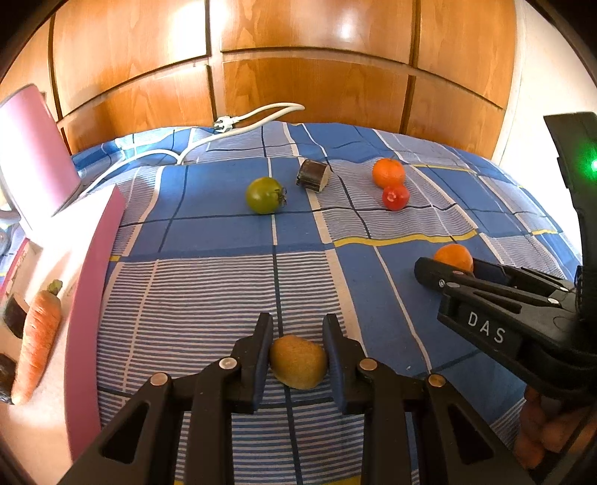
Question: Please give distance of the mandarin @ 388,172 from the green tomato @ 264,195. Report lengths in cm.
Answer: Approximately 13.7 centimeters.

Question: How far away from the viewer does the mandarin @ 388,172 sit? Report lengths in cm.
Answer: Approximately 22.0 centimeters.

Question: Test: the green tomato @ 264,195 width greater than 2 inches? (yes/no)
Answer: No.

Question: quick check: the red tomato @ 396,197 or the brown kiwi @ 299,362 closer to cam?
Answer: The brown kiwi.

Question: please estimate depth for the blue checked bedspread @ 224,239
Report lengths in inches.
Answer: Approximately 6.9 inches.

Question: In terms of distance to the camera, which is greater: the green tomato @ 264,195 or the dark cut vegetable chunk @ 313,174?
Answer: The dark cut vegetable chunk.

